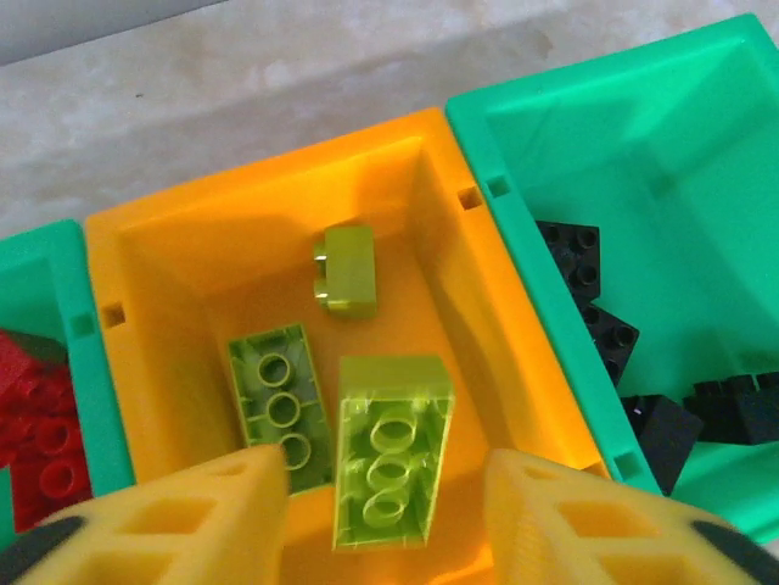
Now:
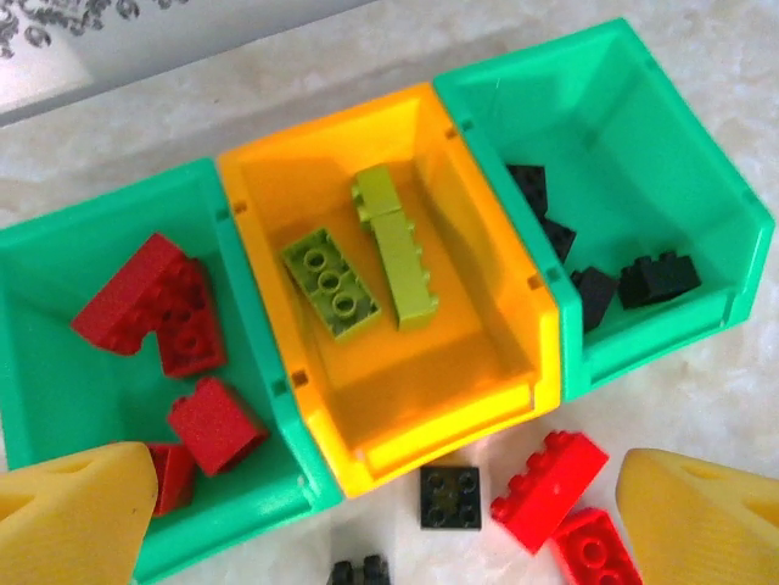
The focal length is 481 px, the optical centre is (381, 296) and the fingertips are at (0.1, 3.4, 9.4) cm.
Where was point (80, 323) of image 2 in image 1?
out of view
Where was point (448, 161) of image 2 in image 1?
[464, 242]
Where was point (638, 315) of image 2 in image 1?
[721, 453]
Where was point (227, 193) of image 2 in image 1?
[94, 288]
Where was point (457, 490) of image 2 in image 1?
out of view
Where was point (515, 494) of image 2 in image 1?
out of view
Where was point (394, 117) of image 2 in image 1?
[384, 160]
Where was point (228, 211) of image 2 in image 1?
[93, 319]
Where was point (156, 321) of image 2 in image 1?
[7, 453]
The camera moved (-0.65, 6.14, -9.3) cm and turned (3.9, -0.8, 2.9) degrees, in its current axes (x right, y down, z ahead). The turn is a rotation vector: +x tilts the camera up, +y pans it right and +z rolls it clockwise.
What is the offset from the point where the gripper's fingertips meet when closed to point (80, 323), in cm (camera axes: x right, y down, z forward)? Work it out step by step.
Same point in image 1: out of view, so can't triangulate
Estimated depth: about 23.7 cm
Right of the camera: about -15.0 cm
Down from the camera: about 1.3 cm
From the fingertips = (right, down, depth) - fingertips = (-15.0, 1.3, 23.7) - (0.1, 3.4, 9.4) = (-15.1, -2.1, 14.3) cm
Between the fingers? no
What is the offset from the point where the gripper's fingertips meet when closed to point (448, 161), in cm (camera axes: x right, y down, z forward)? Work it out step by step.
Same point in image 1: (464, 242)
Lens distortion: small
With the camera's turn undone = (464, 242) rotated by (-3.9, 0.8, -2.9) degrees = (468, 271)
Parallax in y = 271 - 161 = 110 px
Pixels from centre = 271 - 296 = -25 px
Depth = (focal length * move down - pixels from centre * move ahead) / parallax = (481 * 6.14 - (-25) * (-9.3)) / 110 = (2953.34 - 232.5) / 110 = 2720.84 / 110 = 24.7 cm
Right of the camera = (x - centre x) * depth / focal length = (448 - 381) * 24.7 / 481 = 3.4 cm
Down from the camera = (y - centre y) * depth / focal length = (161 - 296) * 24.7 / 481 = -6.9 cm
From the fingertips = (right, down, depth) - fingertips = (3.4, -6.9, 24.7) - (0.1, 3.4, 9.4) = (3.3, -10.3, 15.3) cm
Between the fingers? no
